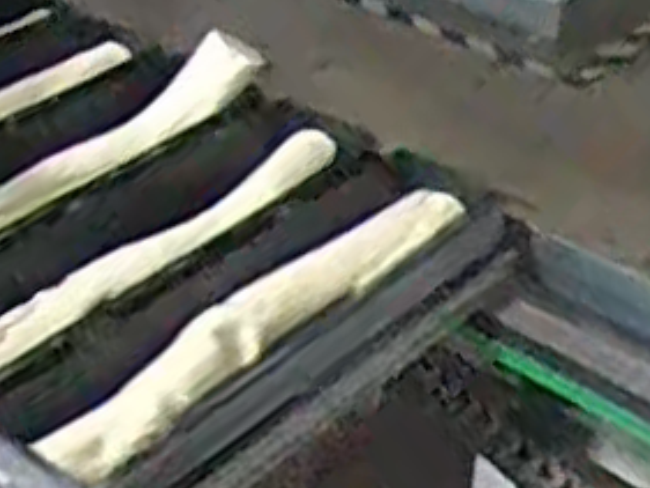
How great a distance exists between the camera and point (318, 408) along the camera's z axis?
83.5cm

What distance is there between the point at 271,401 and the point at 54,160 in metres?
0.31

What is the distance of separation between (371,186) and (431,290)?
11.2 cm

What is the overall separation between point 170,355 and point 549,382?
0.29 m

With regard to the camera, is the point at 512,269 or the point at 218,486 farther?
the point at 512,269

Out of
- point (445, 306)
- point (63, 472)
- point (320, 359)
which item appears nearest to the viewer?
point (63, 472)

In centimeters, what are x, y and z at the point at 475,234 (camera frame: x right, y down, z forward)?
(10.1, -0.6, 93.8)

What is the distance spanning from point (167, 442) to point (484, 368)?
29.5cm

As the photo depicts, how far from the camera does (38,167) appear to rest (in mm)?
1002

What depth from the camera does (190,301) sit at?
2.904 feet

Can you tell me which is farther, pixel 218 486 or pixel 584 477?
pixel 584 477

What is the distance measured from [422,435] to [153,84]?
1.226ft

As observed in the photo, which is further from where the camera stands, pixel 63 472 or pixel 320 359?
pixel 320 359

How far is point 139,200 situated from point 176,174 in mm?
36

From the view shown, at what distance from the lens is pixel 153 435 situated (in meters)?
0.78

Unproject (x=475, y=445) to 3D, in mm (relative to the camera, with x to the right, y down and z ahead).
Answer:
(104, 140, 972)

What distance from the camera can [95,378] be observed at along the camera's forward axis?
0.83m

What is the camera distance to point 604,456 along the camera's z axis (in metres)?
0.99

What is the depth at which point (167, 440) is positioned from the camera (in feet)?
2.44

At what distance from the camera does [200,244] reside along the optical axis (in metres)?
0.92

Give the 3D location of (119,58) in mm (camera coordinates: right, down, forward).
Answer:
(-177, -159, 1162)

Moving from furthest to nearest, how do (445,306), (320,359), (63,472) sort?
(445,306) → (320,359) → (63,472)

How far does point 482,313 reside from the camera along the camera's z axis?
95.7cm
